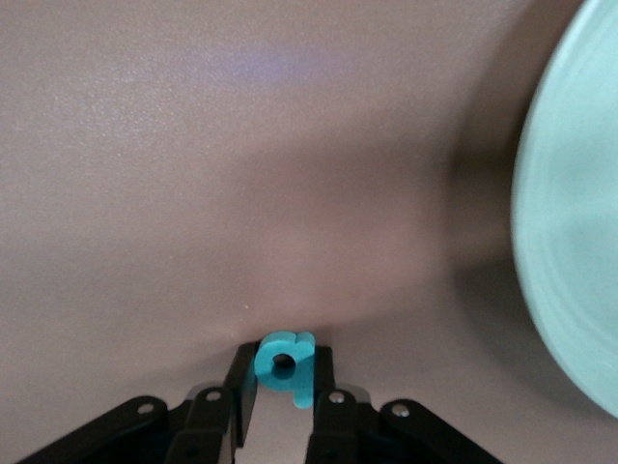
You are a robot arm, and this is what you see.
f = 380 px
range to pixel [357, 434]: 0.10 m.
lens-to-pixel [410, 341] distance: 0.15 m.
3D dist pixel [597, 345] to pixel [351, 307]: 0.09 m.
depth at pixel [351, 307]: 0.15 m.
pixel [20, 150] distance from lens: 0.14 m.
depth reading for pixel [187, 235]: 0.14 m.
